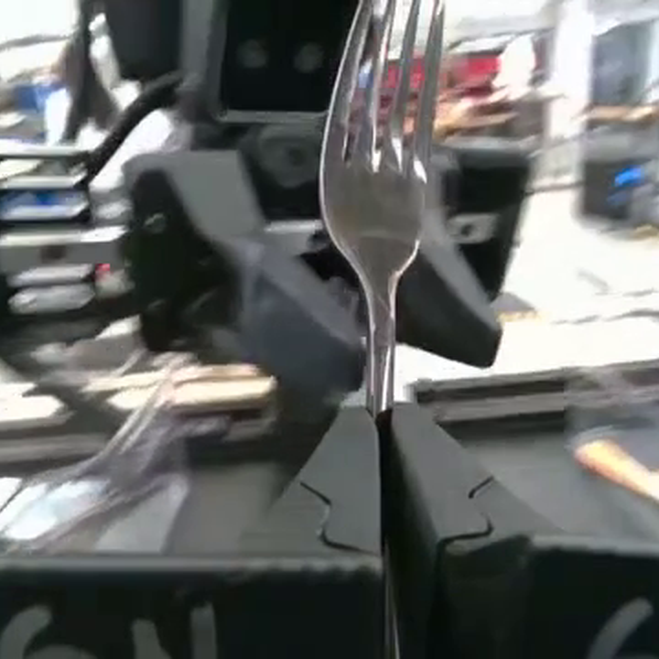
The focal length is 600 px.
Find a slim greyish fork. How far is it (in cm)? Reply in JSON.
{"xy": [376, 158], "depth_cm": 12.8}
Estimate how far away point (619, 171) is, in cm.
431.3
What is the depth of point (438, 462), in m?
0.080
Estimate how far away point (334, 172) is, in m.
0.127
